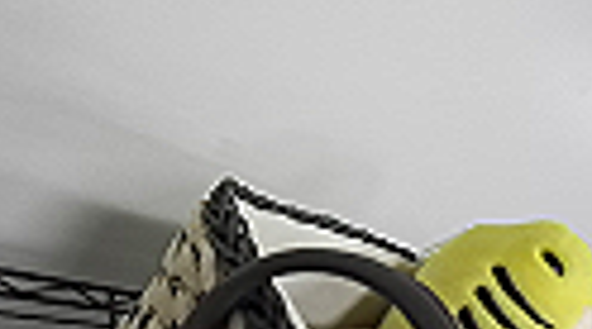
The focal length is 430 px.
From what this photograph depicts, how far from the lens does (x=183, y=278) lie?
0.20m

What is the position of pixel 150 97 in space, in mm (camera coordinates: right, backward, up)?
(-116, -350, 53)

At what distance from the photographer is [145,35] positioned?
0.33 m

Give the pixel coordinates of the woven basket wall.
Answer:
(159,321)

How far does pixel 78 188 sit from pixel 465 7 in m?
0.39

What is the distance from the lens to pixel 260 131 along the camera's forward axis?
404 millimetres

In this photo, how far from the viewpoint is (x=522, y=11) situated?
449mm

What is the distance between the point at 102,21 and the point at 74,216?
169 mm

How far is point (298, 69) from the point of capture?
1.269ft

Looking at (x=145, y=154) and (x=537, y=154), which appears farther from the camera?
(x=537, y=154)

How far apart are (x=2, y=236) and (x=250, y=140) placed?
0.735 feet

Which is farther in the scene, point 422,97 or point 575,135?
point 575,135

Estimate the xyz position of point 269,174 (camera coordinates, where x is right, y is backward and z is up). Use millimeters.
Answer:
(-26, -432, -10)

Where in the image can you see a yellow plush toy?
[508, 302]

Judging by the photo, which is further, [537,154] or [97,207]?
[537,154]

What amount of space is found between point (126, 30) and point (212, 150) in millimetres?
122

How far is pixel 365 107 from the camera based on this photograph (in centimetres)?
43.5

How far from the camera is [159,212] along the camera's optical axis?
40.5cm

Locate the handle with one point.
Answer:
[312, 259]

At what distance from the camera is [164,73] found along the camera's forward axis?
34.5 cm
